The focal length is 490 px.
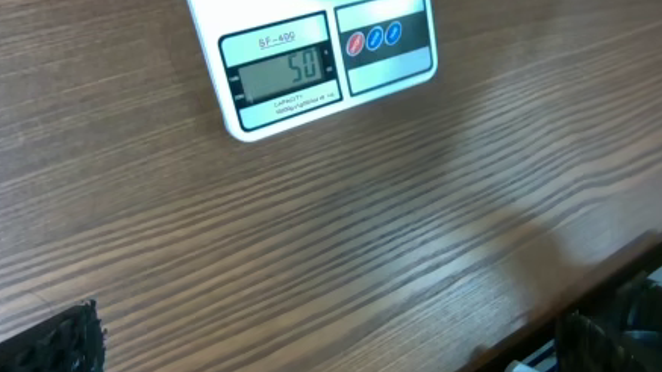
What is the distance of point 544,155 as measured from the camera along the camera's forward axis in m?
0.413

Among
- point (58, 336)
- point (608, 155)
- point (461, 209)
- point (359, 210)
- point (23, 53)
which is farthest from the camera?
point (608, 155)

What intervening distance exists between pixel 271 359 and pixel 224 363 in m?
0.031

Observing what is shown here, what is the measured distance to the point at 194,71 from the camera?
0.279 meters

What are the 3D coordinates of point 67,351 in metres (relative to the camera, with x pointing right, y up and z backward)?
(-0.045, -0.029, -0.086)

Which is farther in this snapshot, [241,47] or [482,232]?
[482,232]

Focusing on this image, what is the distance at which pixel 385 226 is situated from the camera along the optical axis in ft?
1.158

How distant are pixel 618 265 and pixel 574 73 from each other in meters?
0.205

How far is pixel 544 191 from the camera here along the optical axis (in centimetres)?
41.9

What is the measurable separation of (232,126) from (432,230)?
0.176 metres

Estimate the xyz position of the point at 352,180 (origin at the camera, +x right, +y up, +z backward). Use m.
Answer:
(0.015, 0.004, -0.335)

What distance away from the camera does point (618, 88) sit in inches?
17.45

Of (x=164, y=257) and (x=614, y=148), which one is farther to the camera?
(x=614, y=148)

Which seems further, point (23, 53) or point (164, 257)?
point (164, 257)

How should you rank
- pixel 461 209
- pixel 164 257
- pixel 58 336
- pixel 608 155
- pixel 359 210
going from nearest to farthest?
1. pixel 58 336
2. pixel 164 257
3. pixel 359 210
4. pixel 461 209
5. pixel 608 155

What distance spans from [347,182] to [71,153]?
16.6cm

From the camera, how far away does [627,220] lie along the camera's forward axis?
0.479 metres

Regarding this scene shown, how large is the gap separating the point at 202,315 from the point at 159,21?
17.4 centimetres

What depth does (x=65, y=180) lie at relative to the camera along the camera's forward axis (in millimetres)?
260

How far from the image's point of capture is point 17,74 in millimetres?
243

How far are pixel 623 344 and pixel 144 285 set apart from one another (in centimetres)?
26.0

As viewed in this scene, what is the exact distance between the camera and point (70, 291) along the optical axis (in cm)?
27.0

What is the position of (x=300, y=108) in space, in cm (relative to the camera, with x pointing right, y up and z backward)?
(-1.8, 4.7, -29.4)
